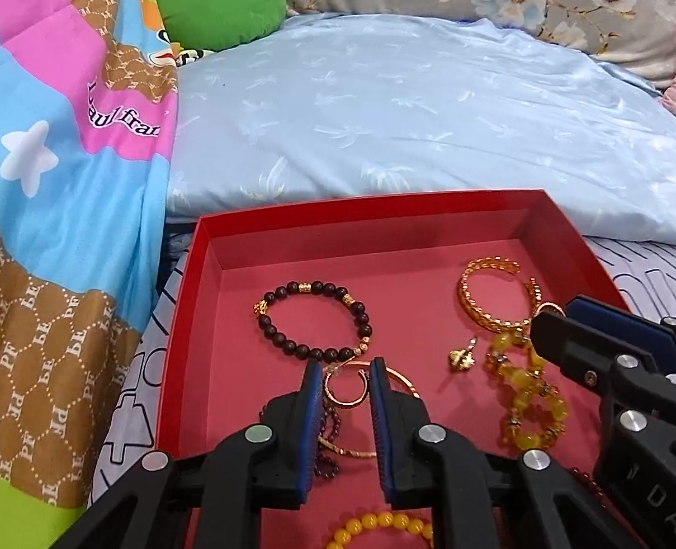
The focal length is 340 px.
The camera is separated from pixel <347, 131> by 28 cm.
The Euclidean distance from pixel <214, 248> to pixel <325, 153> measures 11 cm.
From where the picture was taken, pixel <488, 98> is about 36 cm away.
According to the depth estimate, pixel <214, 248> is 22 cm from the camera.
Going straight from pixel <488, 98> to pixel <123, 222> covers 41 cm.
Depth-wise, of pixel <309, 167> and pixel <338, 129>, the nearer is pixel <309, 167>.
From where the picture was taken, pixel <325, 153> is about 25 cm away.
